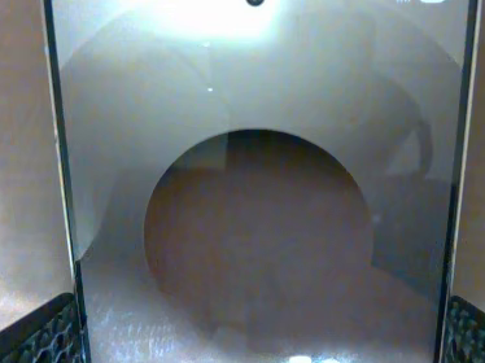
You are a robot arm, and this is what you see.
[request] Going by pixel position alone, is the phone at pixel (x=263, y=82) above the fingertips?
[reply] yes
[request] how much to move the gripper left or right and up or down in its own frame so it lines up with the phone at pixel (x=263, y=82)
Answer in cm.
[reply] 0.1 centimetres right, then 5.1 centimetres up
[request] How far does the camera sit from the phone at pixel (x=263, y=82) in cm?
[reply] 8.3 centimetres
